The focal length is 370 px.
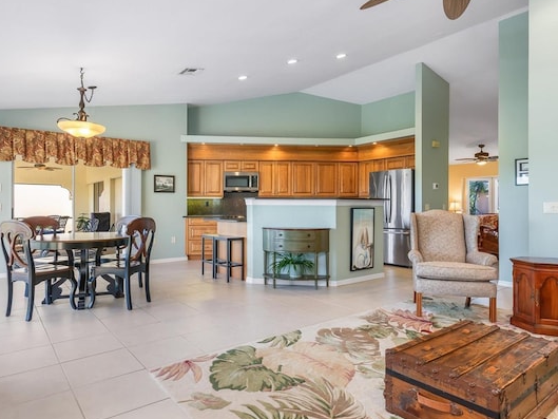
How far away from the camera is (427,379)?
182 centimetres

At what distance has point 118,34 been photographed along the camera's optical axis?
11.8 feet

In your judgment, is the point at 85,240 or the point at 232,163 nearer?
the point at 85,240

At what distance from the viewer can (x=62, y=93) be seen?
522 cm

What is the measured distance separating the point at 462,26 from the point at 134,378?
5.53 m

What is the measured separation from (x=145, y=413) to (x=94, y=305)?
2406mm

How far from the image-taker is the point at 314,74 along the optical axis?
6456 millimetres

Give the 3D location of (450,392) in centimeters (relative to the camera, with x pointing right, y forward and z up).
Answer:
(79, 174, -84)

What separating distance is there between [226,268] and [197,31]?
322 centimetres

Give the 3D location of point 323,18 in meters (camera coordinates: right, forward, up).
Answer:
(0.49, 4.16, 2.13)

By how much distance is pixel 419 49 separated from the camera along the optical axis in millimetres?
5652

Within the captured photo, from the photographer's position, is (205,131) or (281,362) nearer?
(281,362)

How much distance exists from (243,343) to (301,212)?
8.13 feet

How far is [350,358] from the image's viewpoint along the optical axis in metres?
2.63

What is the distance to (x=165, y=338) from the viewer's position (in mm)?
2955

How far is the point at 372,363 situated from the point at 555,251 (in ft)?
8.07

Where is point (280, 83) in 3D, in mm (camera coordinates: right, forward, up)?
(11, 6923, 2346)

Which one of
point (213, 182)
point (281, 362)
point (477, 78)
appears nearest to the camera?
point (281, 362)

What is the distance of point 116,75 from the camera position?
15.9 feet

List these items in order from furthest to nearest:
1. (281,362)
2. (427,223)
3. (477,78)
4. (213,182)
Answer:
(213,182) → (477,78) → (427,223) → (281,362)

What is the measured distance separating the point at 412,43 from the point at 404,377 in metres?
4.87

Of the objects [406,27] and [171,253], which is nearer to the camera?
[406,27]

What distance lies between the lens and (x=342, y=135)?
838 cm
